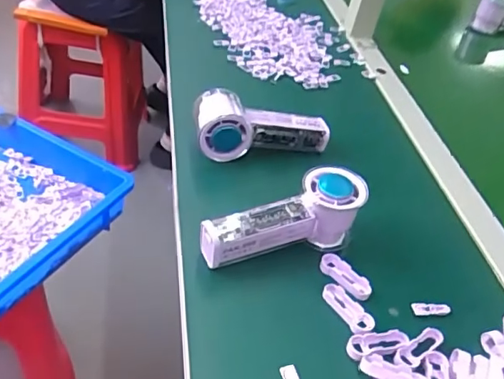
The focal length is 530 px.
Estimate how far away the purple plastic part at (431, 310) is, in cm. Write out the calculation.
Edges: (411, 309), (451, 309)
Physical size ≈ 3.5 cm
Size in the image = 451 - 411 = 40 px
Distance = focal length × physical size / size in the image = 530 × 3.5 / 40 = 46.4 cm
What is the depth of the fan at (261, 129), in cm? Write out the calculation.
Edges: (197, 137), (327, 124)
Physical size ≈ 14.7 cm
Size in the image = √((327 - 197)² + (137 - 124)²) = 131 px
Distance = focal length × physical size / size in the image = 530 × 14.7 / 131 = 59.5 cm
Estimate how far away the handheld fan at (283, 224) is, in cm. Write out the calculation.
Edges: (206, 264), (367, 186)
Physical size ≈ 16.4 cm
Size in the image = √((367 - 206)² + (264 - 186)²) = 179 px
Distance = focal length × physical size / size in the image = 530 × 16.4 / 179 = 48.6 cm
